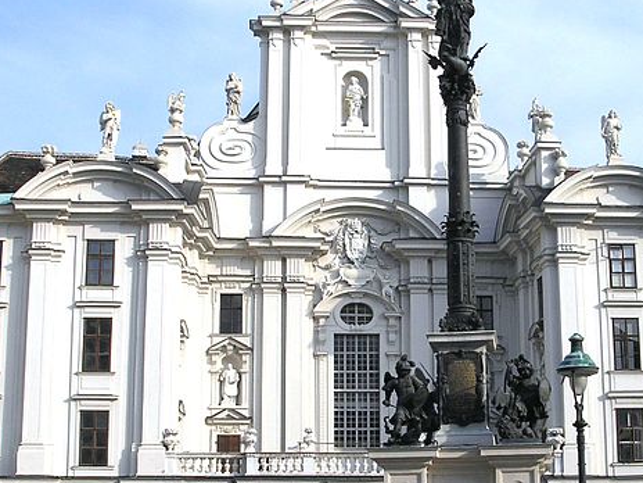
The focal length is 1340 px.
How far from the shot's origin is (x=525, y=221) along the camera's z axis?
49.8 metres

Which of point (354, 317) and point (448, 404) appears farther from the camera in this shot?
point (354, 317)

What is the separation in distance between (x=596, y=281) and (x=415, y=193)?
8.19m

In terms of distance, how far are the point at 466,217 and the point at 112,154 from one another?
26.1 metres

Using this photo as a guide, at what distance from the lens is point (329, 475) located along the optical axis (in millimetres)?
47432

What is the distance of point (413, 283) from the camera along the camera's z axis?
5217 cm

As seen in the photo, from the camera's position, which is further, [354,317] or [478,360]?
[354,317]

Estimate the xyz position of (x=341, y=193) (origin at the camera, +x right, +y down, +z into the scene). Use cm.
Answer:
(79, -188, 5295)

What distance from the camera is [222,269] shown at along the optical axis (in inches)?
2074

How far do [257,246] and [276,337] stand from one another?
142 inches

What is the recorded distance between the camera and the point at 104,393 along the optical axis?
47867 mm

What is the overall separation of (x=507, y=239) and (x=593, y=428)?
8.41 metres

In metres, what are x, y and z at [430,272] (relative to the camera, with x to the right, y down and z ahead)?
(4.25, 1.22, 52.35)

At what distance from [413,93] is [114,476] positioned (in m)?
19.0

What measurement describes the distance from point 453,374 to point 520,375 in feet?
4.35

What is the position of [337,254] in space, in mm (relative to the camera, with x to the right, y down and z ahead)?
(629, 519, 52850)

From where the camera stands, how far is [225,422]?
5127 centimetres

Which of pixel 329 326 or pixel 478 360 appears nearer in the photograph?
pixel 478 360

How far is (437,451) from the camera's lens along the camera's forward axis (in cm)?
2548

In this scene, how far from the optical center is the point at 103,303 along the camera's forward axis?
160 feet

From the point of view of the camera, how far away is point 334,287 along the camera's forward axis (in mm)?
52579
